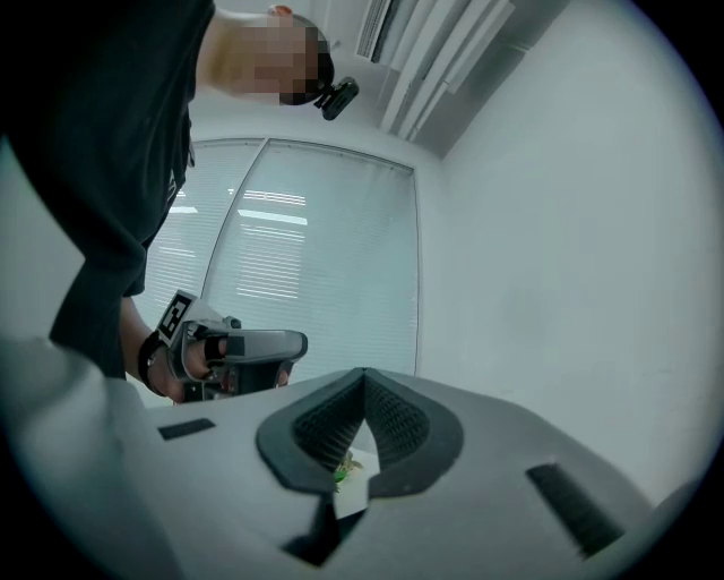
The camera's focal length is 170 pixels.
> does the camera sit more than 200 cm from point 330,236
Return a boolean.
false
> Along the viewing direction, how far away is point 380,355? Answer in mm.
Around 790 mm.
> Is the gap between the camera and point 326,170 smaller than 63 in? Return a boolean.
true
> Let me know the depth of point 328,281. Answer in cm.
It's roughly 82.6 cm from the lens.
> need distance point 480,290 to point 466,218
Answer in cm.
Best guess: 50.3 cm.
